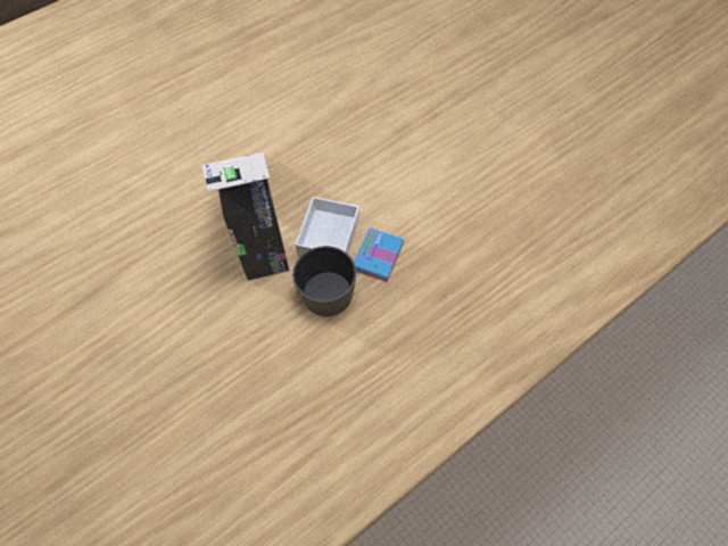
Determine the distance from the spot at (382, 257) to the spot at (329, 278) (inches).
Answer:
3
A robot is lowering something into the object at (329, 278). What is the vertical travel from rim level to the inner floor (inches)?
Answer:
2
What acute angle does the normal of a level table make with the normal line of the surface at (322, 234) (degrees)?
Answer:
0
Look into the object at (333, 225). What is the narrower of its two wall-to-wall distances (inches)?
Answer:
2
